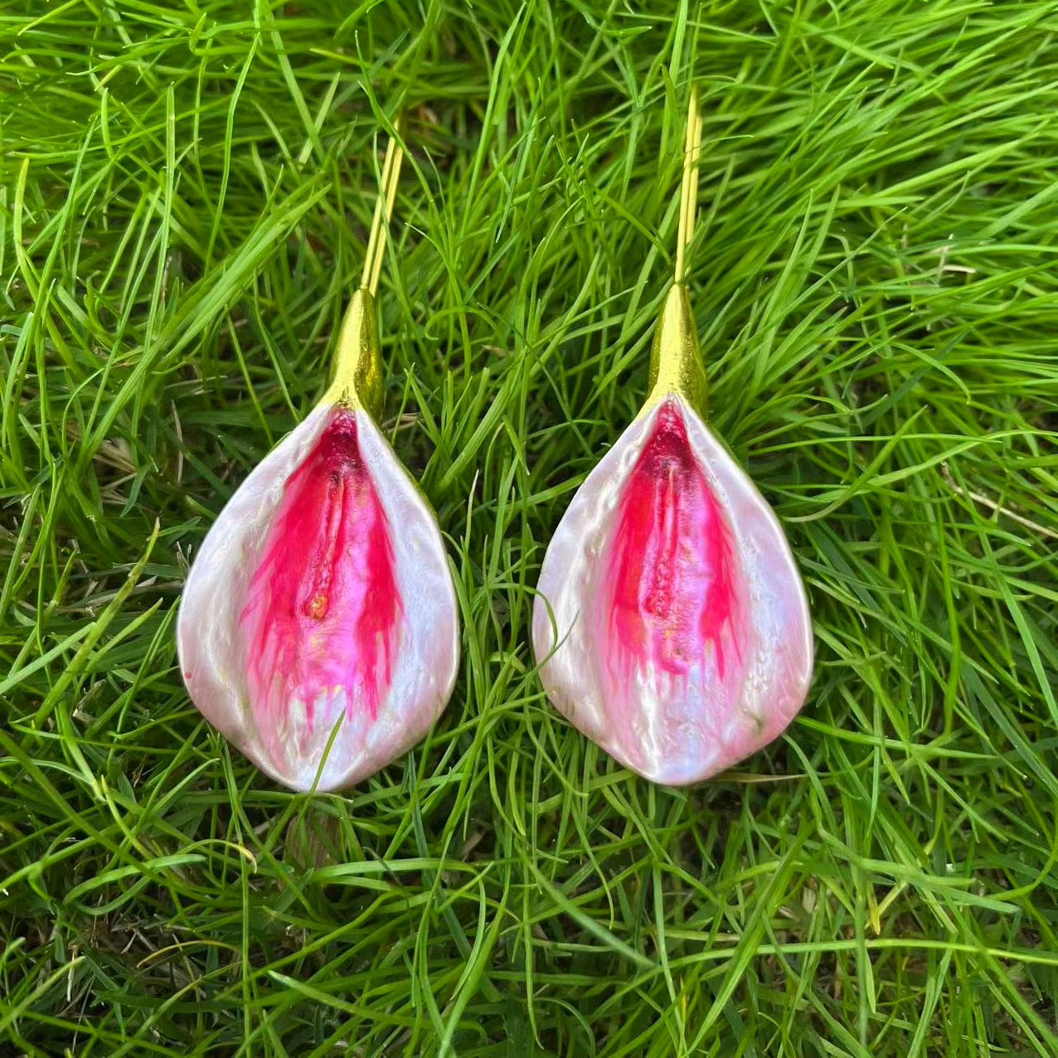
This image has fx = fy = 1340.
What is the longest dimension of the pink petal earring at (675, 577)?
roughly 5.9 centimetres
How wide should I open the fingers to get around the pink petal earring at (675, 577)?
roughly 2.2 centimetres
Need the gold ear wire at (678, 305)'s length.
roughly 2.6 centimetres
